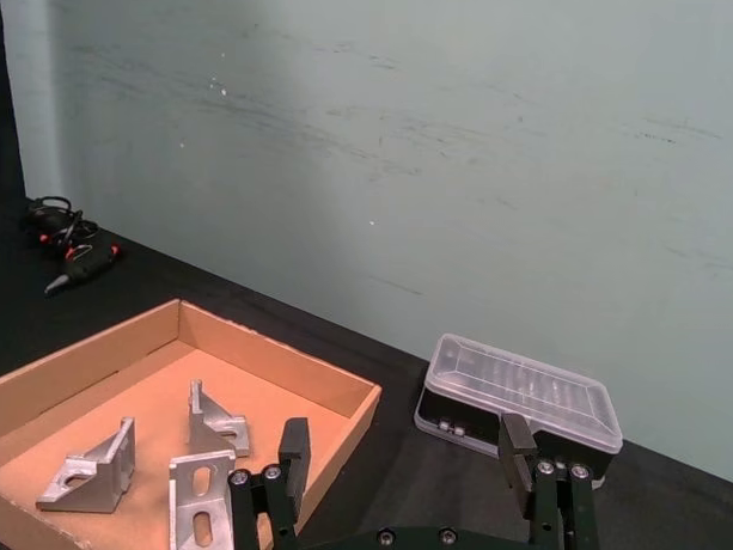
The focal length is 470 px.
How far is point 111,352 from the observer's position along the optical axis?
1.181ft

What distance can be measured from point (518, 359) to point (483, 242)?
0.303m

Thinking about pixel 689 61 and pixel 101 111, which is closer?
pixel 689 61

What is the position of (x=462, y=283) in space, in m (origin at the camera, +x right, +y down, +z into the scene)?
(0.149, 0.014, 0.734)

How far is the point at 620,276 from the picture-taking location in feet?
2.094

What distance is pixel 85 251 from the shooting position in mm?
493

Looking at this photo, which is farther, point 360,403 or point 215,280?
point 215,280

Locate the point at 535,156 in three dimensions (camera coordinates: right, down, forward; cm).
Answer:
(23.0, -16.2, 63.9)

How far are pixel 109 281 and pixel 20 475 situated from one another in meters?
0.262

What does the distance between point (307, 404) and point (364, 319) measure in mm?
442

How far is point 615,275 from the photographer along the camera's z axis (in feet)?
2.102

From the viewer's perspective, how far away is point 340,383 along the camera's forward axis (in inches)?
14.86

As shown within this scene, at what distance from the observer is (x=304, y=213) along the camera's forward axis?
0.811 metres

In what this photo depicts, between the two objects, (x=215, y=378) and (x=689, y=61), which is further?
(x=689, y=61)

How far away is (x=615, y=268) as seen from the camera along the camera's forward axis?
25.12 inches

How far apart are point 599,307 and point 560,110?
10.91 inches

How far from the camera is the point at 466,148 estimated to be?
2.205 ft
